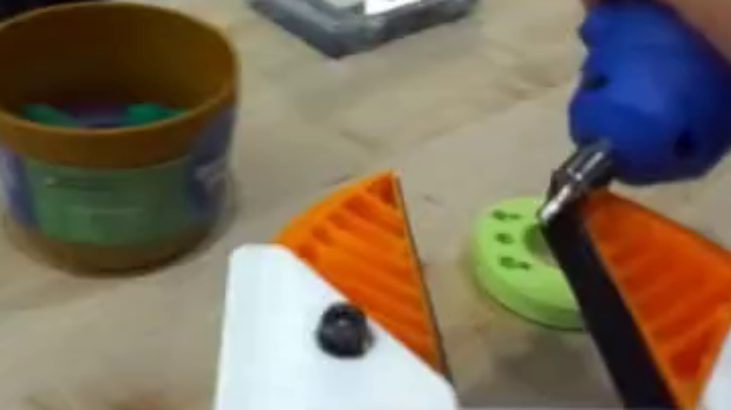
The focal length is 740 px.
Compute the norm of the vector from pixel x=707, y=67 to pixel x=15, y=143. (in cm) The vector from pixel x=707, y=67 to pixel x=15, y=143 has a length of 26.5 cm.
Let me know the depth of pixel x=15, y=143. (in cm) Pixel x=15, y=143 sits 30.9 cm from the camera.
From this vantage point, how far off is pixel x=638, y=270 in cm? The range from the camera to pixel x=638, y=270 is 14.2 cm.
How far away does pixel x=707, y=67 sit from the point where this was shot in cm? Pixel x=707, y=67 lies at roughly 18.9 cm from the camera.
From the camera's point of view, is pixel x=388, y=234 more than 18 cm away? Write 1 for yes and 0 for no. 0
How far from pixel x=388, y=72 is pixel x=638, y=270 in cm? Measured in 3D, the distance from pixel x=638, y=270 to pixel x=388, y=72 is 46.3 cm.
